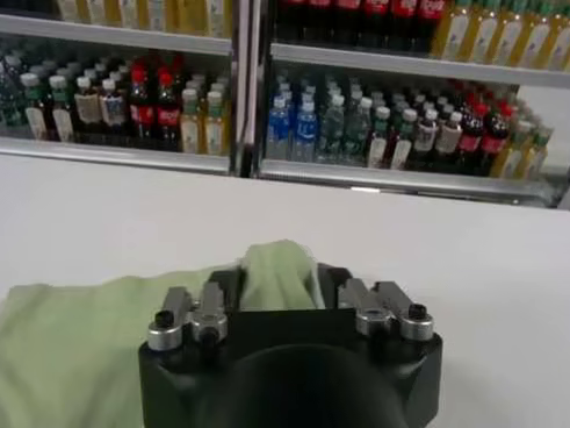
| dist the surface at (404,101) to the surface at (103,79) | 35.1 in |
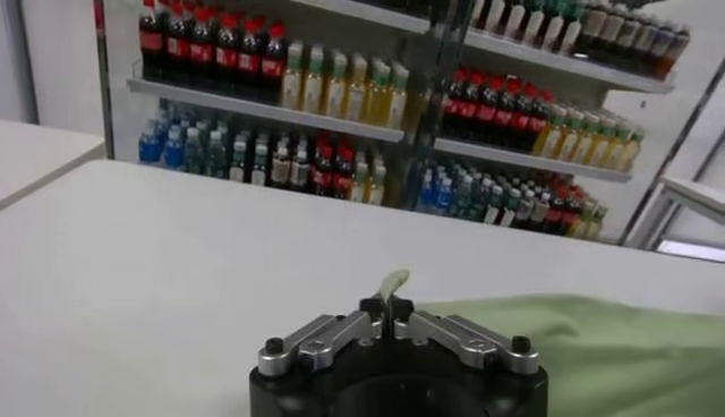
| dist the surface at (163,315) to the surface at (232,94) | 42.3 in |
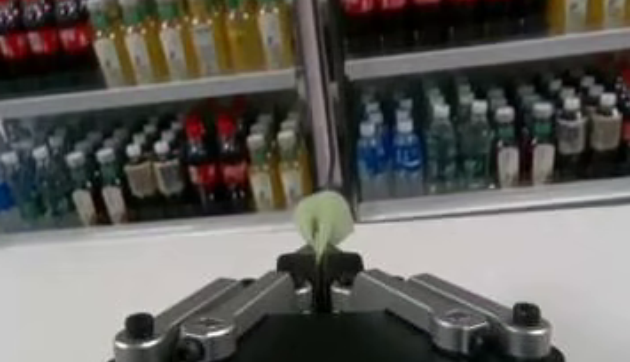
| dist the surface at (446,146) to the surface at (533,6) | 13.3 in |
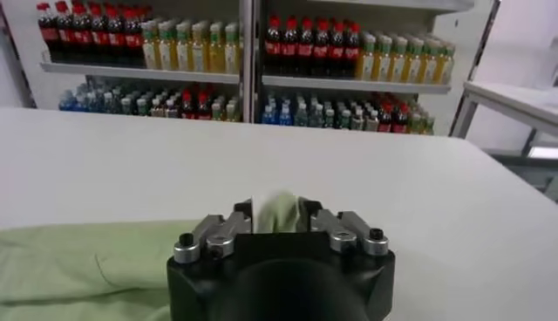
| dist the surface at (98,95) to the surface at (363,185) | 57.1 in |
